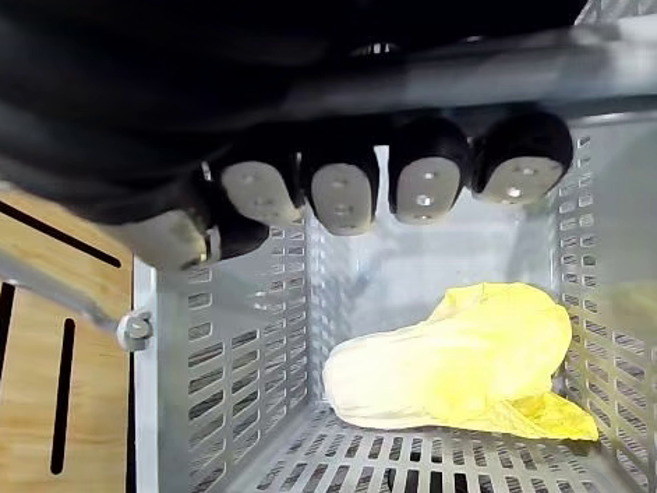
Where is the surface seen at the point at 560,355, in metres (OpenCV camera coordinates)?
(0.171, 0.080, 0.309)

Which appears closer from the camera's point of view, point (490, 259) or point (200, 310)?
point (200, 310)

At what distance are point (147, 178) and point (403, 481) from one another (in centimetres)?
25.4

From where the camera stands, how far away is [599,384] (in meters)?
0.260

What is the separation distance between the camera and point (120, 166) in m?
0.063

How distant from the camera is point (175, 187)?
76 millimetres

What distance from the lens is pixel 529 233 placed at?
33.4cm

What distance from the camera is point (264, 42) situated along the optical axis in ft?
0.184

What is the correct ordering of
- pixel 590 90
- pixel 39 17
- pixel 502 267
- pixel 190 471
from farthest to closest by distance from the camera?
pixel 502 267 → pixel 190 471 → pixel 590 90 → pixel 39 17

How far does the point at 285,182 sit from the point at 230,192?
12 mm

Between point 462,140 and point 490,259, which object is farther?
point 490,259

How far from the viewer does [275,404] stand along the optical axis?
31.6cm

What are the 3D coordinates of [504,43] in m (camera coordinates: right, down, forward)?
(0.028, -0.033, 0.067)

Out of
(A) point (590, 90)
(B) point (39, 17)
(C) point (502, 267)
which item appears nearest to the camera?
(B) point (39, 17)

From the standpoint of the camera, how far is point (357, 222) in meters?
0.096

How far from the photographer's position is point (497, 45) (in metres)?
0.068

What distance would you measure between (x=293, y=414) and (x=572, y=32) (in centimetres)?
32.8

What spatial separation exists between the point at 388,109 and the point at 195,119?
1.31 inches

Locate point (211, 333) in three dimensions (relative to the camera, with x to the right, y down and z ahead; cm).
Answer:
(-6.7, 5.0, 24.3)

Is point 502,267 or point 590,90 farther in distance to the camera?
point 502,267

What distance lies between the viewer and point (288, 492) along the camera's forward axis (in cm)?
25.1

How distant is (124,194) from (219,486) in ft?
0.752

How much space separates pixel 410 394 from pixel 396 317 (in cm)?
7.1
